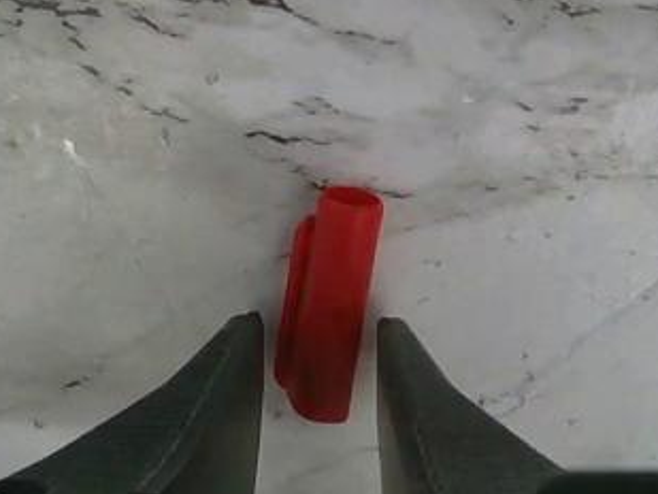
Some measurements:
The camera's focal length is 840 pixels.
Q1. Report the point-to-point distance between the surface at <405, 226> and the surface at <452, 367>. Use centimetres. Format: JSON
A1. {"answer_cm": 3.0}

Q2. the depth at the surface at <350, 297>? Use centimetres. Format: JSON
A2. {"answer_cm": 14.1}

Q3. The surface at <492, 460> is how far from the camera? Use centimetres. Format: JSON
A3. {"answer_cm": 8.3}

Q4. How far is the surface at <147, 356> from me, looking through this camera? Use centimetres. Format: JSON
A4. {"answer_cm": 15.6}

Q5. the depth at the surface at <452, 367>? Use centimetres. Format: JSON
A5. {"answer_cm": 15.8}

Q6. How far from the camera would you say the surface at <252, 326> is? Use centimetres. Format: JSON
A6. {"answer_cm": 14.0}

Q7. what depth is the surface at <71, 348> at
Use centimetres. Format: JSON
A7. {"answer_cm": 15.5}

